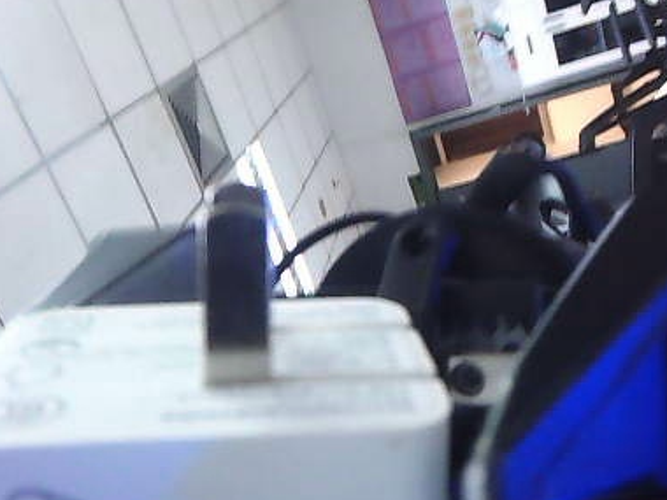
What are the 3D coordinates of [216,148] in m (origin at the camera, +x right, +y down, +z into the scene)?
(-0.569, -0.496, 3.882)

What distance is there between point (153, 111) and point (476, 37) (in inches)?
102.11

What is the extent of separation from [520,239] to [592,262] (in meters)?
0.069

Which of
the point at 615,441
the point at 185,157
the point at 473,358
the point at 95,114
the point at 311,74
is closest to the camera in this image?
the point at 615,441

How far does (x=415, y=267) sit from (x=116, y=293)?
5.7cm

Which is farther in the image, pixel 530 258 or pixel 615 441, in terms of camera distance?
pixel 530 258

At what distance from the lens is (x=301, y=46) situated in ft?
17.679

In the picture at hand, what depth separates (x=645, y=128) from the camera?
1.695 m

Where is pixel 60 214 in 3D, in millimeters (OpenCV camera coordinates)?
(-907, -117, 2632)

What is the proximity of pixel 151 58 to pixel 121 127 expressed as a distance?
0.503 meters

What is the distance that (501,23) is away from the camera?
5.110 meters

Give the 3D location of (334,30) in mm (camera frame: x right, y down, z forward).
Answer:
(4, -1457, 5341)

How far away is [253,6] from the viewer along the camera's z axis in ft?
15.725

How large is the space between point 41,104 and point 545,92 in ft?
10.456

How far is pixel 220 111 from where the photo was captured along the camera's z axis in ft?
13.164

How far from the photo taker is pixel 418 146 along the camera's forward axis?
17.906ft

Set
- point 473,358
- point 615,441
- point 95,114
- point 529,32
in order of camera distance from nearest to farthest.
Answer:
1. point 615,441
2. point 473,358
3. point 95,114
4. point 529,32

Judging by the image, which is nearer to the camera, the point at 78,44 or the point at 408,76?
the point at 78,44

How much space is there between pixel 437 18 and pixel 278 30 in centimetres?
104.4

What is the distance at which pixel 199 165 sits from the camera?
3687 millimetres

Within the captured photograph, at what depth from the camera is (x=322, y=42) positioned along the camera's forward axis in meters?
5.376

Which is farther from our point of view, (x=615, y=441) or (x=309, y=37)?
(x=309, y=37)

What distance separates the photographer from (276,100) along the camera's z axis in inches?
188.43
